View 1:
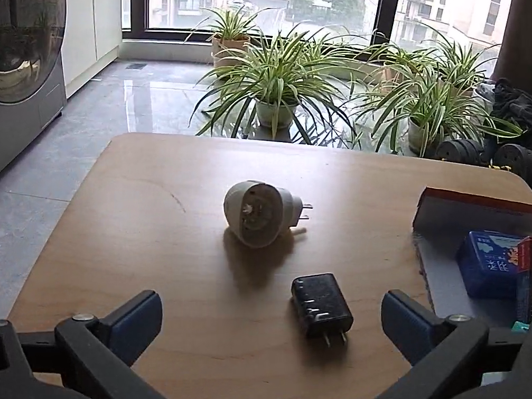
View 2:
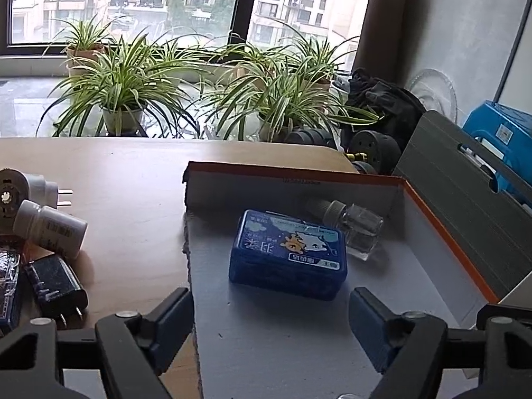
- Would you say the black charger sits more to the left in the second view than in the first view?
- yes
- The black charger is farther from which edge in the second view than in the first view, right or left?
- right
